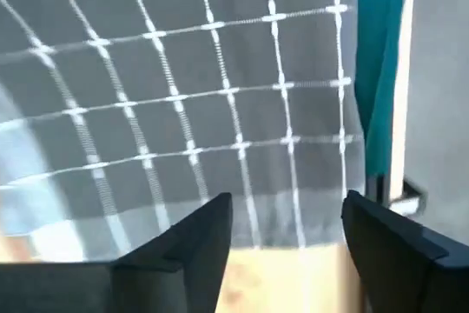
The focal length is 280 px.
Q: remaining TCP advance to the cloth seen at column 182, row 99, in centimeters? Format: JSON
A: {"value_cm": 11}
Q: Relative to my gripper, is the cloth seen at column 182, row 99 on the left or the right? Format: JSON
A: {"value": "left"}
